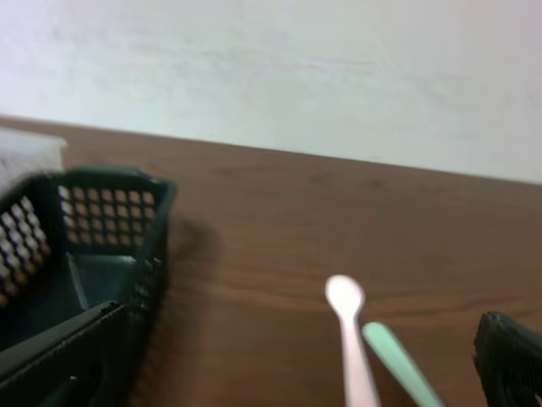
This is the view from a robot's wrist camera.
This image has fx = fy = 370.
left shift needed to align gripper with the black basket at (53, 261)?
Yes.
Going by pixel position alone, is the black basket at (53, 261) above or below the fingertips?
Above.
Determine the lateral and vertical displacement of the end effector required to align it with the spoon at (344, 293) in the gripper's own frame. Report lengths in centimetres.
4.1 right and 15.2 down
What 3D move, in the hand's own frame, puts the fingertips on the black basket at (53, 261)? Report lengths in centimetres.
22.9 left, 11.8 down and 20.9 forward
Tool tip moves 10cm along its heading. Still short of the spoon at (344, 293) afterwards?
Yes.
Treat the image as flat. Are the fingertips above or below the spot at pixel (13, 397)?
Above.
